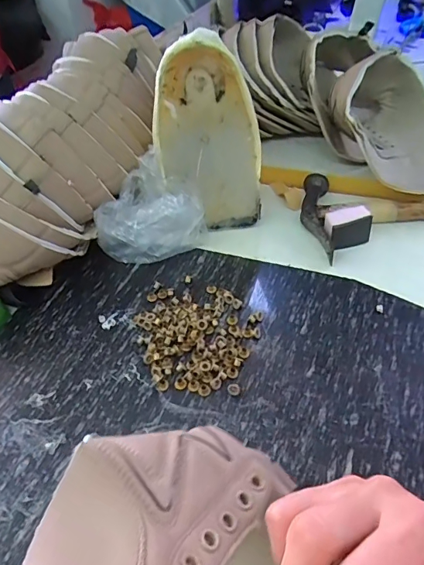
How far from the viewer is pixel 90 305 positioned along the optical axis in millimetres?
444

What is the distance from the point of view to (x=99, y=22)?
173.2 cm

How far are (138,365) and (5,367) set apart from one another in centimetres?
11.9

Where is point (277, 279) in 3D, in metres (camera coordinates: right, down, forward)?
(0.066, -0.003, 0.450)

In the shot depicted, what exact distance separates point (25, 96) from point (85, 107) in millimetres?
59

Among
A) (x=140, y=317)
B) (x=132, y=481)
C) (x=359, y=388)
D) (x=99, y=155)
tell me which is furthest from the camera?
(x=99, y=155)

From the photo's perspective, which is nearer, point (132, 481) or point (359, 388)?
point (132, 481)

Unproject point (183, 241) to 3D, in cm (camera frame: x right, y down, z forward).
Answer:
(-3.1, -4.5, 48.9)

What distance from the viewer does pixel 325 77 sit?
678 millimetres

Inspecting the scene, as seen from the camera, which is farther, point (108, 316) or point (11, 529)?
point (108, 316)

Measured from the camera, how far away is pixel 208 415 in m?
0.35

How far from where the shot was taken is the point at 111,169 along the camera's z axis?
0.48 metres

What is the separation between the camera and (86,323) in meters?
0.43

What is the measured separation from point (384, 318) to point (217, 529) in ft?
0.87

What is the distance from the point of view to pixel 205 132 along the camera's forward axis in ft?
1.57

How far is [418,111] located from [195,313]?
424 millimetres

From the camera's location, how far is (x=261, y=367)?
376 millimetres

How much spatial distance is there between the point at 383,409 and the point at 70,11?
1.80 meters

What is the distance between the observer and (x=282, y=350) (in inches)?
15.19

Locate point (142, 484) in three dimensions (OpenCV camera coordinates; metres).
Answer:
(-0.030, 0.089, 0.197)

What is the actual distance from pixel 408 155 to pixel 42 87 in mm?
427

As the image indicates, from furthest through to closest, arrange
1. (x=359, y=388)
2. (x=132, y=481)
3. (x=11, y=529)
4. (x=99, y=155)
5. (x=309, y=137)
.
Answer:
(x=309, y=137), (x=99, y=155), (x=359, y=388), (x=11, y=529), (x=132, y=481)

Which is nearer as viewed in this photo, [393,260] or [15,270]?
[15,270]
